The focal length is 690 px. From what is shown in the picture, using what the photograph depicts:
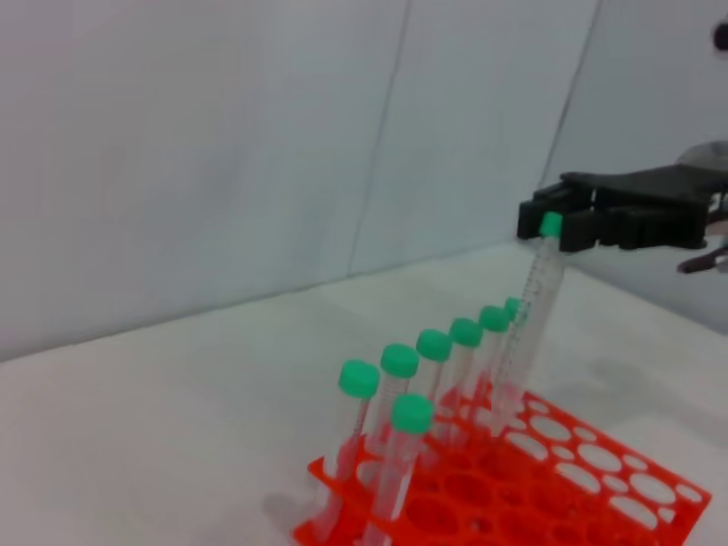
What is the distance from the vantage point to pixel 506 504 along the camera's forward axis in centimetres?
39.5

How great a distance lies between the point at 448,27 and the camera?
70.1 cm

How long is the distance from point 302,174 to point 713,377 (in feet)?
1.594

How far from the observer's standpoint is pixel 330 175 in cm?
67.2

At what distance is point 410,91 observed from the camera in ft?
2.299

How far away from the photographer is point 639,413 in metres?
0.636

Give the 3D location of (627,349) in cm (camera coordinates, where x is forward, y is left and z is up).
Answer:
(75.8, -29.4, -8.0)

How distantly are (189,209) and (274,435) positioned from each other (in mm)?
200

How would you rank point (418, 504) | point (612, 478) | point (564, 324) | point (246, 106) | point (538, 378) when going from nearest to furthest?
point (418, 504), point (612, 478), point (246, 106), point (538, 378), point (564, 324)

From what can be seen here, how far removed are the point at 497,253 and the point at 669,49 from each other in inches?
12.84

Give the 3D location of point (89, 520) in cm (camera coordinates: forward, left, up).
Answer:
(38.5, 14.7, -13.5)

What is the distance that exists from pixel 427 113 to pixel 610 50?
325mm

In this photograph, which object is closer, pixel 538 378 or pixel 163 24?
pixel 163 24

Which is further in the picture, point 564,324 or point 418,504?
point 564,324

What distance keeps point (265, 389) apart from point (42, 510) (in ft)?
0.618

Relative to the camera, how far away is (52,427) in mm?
447

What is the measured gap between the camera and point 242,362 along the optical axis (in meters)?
0.564

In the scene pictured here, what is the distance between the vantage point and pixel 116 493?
1.337ft

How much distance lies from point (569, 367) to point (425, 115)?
300mm

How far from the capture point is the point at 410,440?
341mm

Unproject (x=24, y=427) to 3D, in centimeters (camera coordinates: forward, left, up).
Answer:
(44.1, 20.9, -9.6)

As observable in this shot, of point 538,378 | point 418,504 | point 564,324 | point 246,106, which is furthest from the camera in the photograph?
point 564,324

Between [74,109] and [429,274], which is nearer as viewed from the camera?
[74,109]
